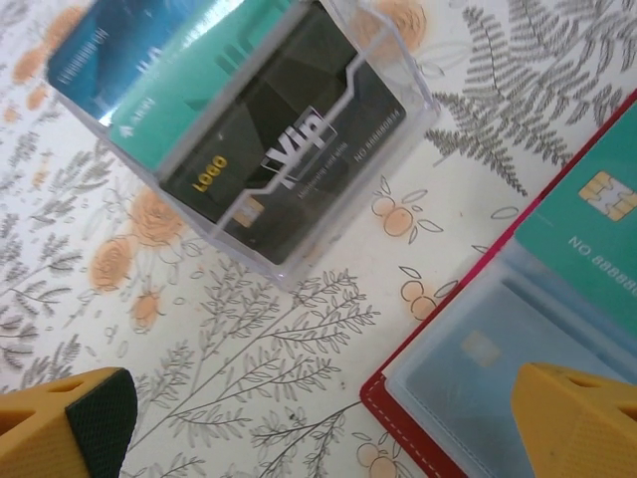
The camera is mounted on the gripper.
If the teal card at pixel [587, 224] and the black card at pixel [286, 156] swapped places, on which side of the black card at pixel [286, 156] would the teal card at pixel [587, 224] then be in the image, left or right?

left

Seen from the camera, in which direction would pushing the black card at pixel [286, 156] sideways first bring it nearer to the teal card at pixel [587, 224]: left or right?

right

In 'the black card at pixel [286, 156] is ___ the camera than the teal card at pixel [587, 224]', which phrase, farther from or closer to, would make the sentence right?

farther from

